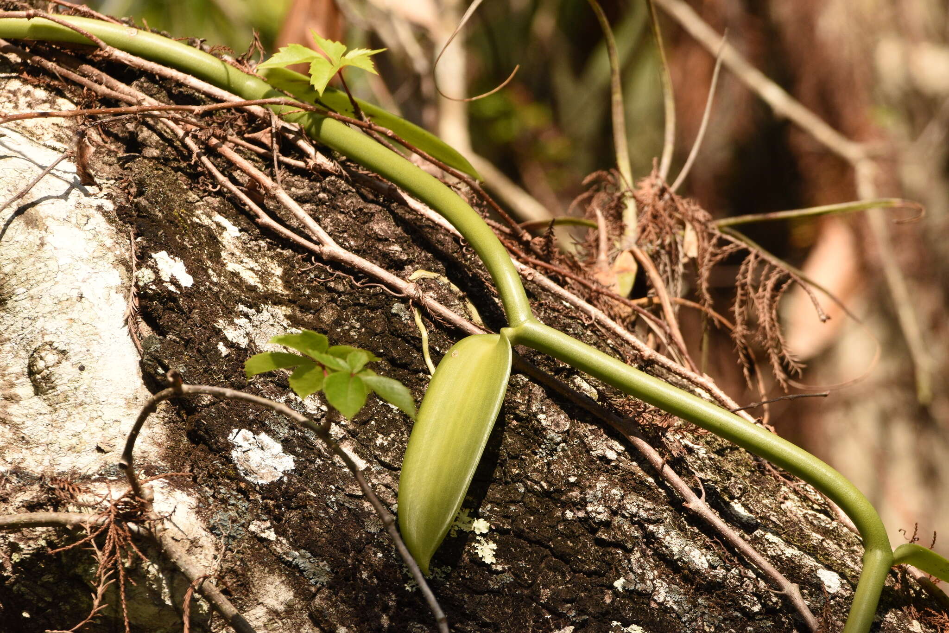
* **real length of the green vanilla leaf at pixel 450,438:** 5 inches.
